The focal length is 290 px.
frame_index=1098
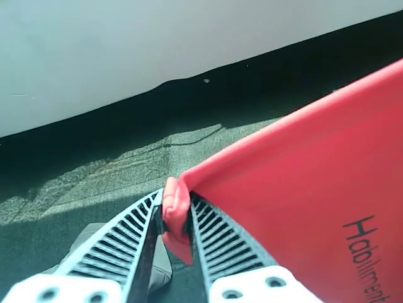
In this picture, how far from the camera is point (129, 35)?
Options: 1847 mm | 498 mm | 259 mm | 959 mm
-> 498 mm
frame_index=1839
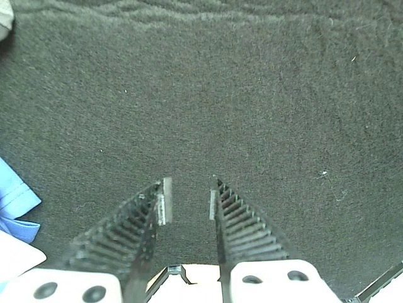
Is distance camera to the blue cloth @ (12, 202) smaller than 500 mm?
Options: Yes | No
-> Yes
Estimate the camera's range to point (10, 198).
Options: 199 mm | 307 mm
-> 199 mm
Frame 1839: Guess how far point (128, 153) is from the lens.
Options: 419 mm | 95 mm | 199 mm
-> 199 mm
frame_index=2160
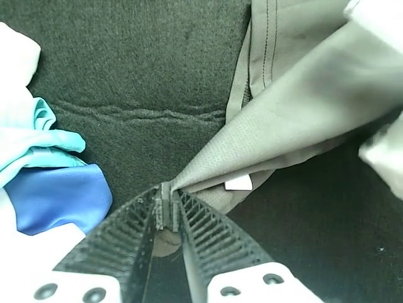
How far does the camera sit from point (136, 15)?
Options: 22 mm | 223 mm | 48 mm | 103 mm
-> 223 mm
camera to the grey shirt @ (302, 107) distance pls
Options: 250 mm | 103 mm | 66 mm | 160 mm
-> 160 mm
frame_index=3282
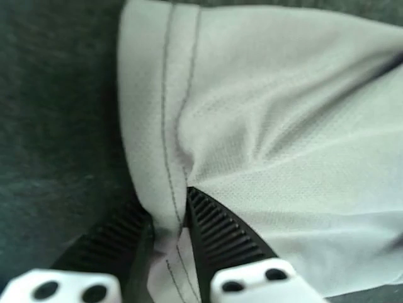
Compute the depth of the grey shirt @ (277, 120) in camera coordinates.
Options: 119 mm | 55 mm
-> 119 mm
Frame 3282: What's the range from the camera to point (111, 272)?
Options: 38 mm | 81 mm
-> 81 mm
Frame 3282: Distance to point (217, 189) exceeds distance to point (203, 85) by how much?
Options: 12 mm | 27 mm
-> 27 mm
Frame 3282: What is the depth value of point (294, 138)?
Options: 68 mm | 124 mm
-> 124 mm
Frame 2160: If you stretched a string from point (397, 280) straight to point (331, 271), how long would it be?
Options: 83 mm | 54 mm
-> 54 mm
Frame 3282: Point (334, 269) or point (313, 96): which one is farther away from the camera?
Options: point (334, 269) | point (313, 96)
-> point (334, 269)
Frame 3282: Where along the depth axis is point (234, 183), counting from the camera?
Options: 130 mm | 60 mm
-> 130 mm
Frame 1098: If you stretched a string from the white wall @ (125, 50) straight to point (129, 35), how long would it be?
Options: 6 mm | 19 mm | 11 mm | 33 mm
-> 33 mm
